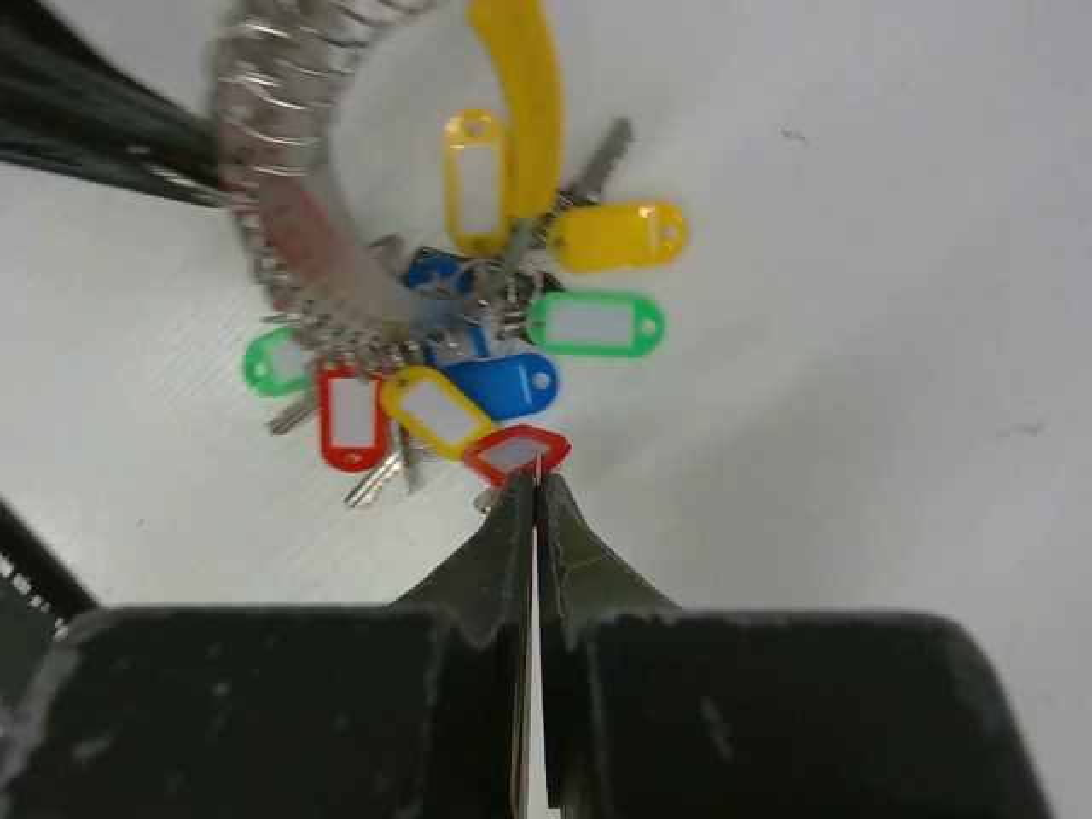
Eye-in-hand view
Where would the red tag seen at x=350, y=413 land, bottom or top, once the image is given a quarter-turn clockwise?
top
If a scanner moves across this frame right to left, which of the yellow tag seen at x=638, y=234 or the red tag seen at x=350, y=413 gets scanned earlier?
the yellow tag
